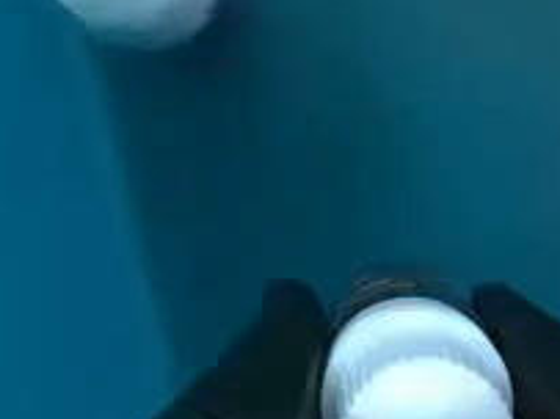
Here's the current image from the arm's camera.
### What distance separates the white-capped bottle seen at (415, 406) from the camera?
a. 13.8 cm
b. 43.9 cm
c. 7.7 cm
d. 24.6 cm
c

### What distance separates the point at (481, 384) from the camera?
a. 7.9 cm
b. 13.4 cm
a

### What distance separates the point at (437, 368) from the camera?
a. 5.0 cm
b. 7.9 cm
b

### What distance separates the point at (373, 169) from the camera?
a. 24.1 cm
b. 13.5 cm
b

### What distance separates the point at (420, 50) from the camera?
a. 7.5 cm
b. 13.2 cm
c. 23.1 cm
b

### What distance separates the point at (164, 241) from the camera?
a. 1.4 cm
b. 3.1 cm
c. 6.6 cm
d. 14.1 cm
d

